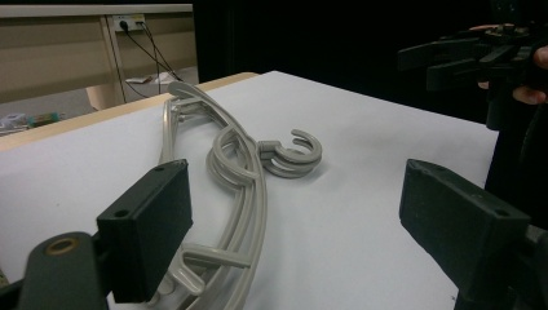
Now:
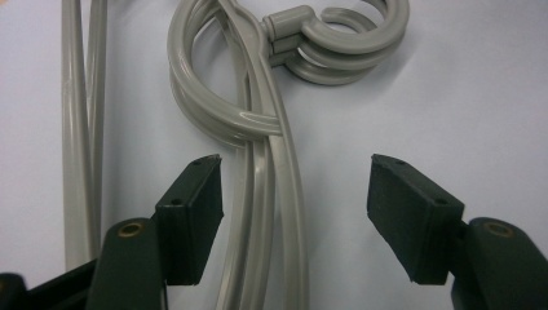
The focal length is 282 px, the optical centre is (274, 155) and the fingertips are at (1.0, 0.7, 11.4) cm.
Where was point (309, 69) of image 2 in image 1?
[276, 169]
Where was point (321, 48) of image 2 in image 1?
[282, 158]
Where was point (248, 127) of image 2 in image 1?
[245, 175]
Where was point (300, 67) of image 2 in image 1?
[272, 168]
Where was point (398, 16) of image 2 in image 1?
[318, 152]
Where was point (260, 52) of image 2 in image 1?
[256, 152]
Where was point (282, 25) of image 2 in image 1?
[266, 145]
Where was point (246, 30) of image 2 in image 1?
[249, 144]
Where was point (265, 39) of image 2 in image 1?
[258, 149]
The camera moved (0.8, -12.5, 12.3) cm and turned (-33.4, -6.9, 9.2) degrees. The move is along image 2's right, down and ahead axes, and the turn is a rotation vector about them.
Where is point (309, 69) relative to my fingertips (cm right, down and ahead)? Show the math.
In image 1: (276, 169)
Lens distortion: small
With the camera's turn undone = (276, 169) rotated by (33.4, 6.9, -9.2) degrees = (302, -15)
Disparity in y = -15 - 69 = -84 px
Pixels from centre = -15 - 155 = -170 px
Depth = (focal length × move down - pixels from centre × move ahead) / disparity = (282 × (-12.5) - (-170) × 12.3) / (-84) = (-3525 - (-2091)) / (-84) = -1434 / (-84) = 17.1 cm
Right of the camera = (x - centre x) × depth / focal length = (309 - 274) × 17.1 / 282 = 2.1 cm
Down from the camera = (y - centre y) × depth / focal length = (69 - 155) × 17.1 / 282 = -5.2 cm
From the fingertips = (right, down, depth) - fingertips = (2.1, -5.2, 17.1) - (1.0, 0.7, 11.4) = (1.1, -5.9, 5.7) cm
Between the fingers? no
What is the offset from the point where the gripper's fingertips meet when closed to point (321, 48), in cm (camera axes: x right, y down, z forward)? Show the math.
In image 1: (282, 158)
Lens distortion: small
With the camera's turn undone = (282, 158) rotated by (33.4, 6.9, -9.2) degrees = (307, -32)
Disparity in y = -32 - 48 = -80 px
Pixels from centre = -32 - 155 = -187 px
Depth = (focal length × move down - pixels from centre × move ahead) / disparity = (282 × (-12.5) - (-187) × 12.3) / (-80) = (-3525 - (-2300.1)) / (-80) = -1224.9 / (-80) = 15.3 cm
Right of the camera = (x - centre x) × depth / focal length = (321 - 274) × 15.3 / 282 = 2.6 cm
Down from the camera = (y - centre y) × depth / focal length = (48 - 155) × 15.3 / 282 = -5.8 cm
From the fingertips = (right, down, depth) - fingertips = (2.6, -5.8, 15.3) - (1.0, 0.7, 11.4) = (1.6, -6.5, 3.9) cm
Between the fingers? no
